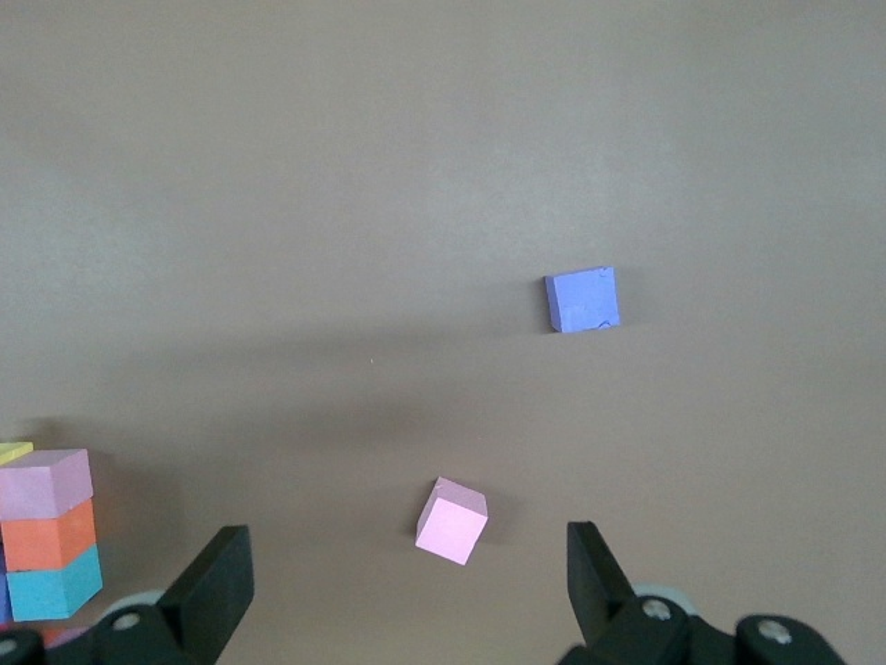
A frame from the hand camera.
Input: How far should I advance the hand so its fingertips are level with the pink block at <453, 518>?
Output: 15 in.
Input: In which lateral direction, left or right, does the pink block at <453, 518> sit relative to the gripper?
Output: Right.
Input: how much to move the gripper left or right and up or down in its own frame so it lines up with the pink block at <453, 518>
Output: Right by 1 in, then down by 7 in.
